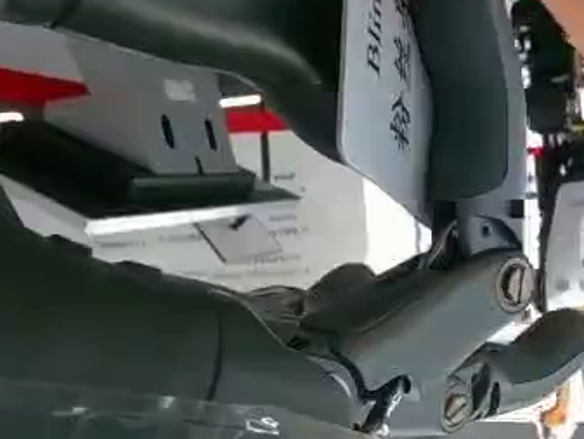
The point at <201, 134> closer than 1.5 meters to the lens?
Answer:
yes
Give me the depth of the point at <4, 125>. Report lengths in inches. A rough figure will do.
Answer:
about 43 inches
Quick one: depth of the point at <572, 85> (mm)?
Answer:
about 1807 millimeters
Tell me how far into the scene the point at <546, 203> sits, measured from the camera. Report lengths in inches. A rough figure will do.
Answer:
about 72 inches
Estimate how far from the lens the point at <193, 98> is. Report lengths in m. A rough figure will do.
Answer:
about 1.14 meters
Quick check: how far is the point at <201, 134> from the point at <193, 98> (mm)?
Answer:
about 55 millimeters
